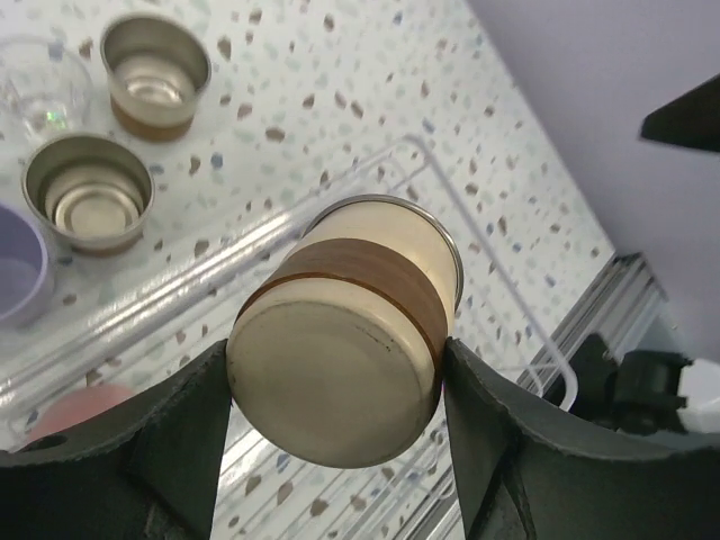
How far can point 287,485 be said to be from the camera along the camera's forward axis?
39.8cm

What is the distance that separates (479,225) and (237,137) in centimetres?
31.8

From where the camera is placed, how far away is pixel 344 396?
0.406 ft

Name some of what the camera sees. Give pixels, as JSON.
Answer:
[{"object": "brown band", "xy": [365, 263]}]

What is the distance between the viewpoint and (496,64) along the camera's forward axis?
0.66 meters

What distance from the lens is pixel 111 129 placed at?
0.39m

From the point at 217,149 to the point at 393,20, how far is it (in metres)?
0.31

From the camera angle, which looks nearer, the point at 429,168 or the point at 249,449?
the point at 249,449

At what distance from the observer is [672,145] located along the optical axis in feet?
0.75

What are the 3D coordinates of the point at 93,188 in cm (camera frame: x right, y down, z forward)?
(-22.9, -7.1, 36.4)

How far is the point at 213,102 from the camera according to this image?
1.429 feet

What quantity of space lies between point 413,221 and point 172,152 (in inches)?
12.69

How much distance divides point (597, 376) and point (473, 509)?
1.758 ft

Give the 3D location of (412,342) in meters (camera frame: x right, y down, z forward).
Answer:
(0.012, 0.018, 0.116)

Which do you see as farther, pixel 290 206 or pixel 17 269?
pixel 290 206

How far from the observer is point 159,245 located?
386 mm

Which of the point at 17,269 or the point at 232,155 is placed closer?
the point at 17,269

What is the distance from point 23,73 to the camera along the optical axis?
361 millimetres
